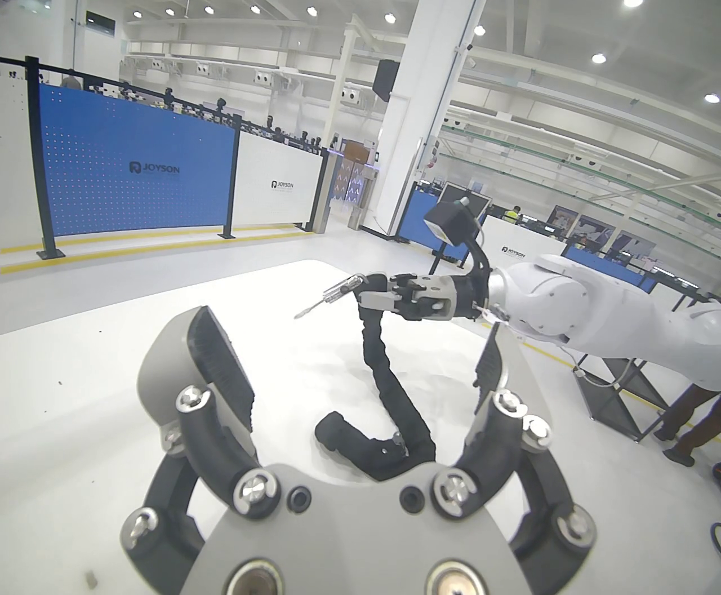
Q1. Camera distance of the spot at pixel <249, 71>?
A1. 5.04 meters.

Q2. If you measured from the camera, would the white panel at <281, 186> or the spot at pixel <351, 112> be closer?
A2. The white panel at <281, 186>.

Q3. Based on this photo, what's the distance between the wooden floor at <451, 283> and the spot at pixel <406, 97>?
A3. Not in this picture.

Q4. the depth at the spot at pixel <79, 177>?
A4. 1.69 meters.

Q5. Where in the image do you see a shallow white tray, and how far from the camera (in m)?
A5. Not in frame.

